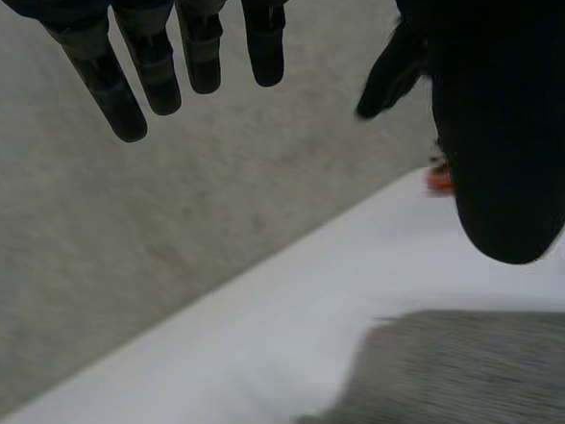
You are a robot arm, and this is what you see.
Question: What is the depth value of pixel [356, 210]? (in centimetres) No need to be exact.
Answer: Around 79 cm.

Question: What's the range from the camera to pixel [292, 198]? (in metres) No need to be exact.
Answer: The depth is 0.77 m.

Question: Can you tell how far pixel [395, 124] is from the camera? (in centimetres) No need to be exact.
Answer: Pixel [395, 124] sits about 91 cm away.

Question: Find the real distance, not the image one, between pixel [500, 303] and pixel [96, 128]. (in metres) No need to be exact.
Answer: Somewhere around 0.60 m.

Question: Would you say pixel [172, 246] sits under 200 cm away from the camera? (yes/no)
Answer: Yes

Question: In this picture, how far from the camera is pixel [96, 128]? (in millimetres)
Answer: 605 mm from the camera.

